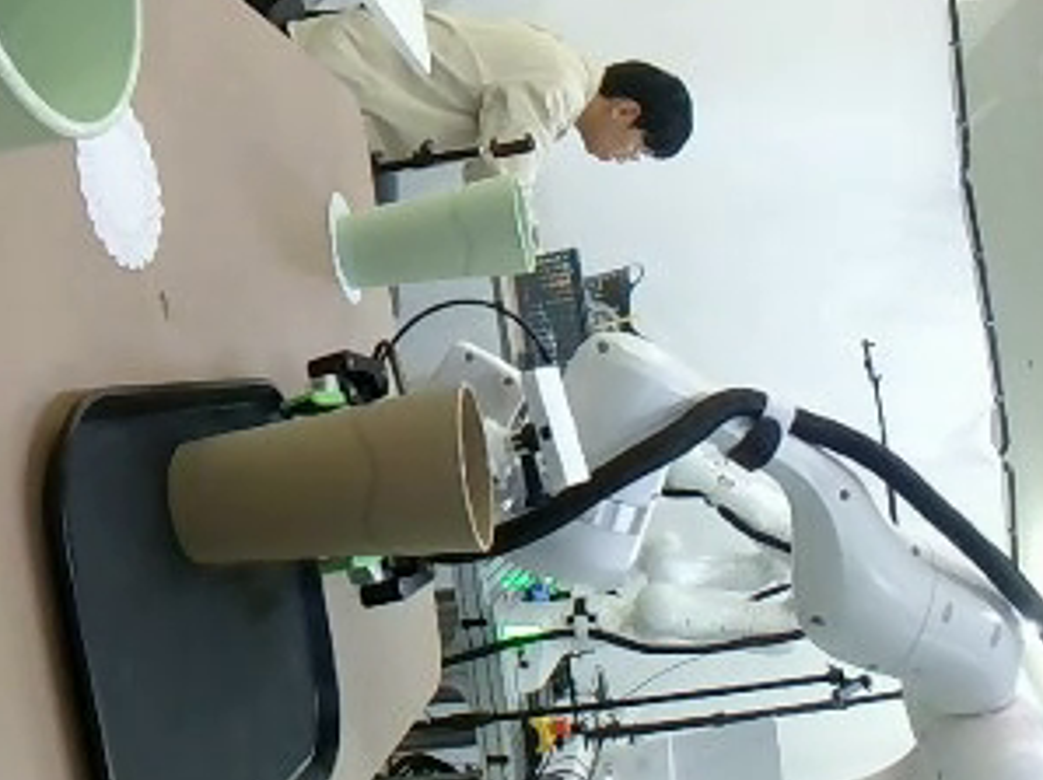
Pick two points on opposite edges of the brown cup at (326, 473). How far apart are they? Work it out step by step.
True span ≈ 7.2 cm
Edge pixels: (317, 413), (340, 558)
Apparent span = √((340 - 317)² + (558 - 413)²) = 147 px
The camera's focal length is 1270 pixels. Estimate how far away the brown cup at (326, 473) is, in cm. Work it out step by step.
Distance from the camera = focal length × true span / apparent span = 1270 × 7.2 / 147 = 62.2 cm
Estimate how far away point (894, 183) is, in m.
3.493
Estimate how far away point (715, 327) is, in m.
3.608
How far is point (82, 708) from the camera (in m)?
0.531
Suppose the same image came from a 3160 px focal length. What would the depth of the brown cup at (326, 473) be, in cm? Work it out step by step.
Distance from the camera = focal length × true span / apparent span = 3160 × 7.2 / 147 = 154.8 cm
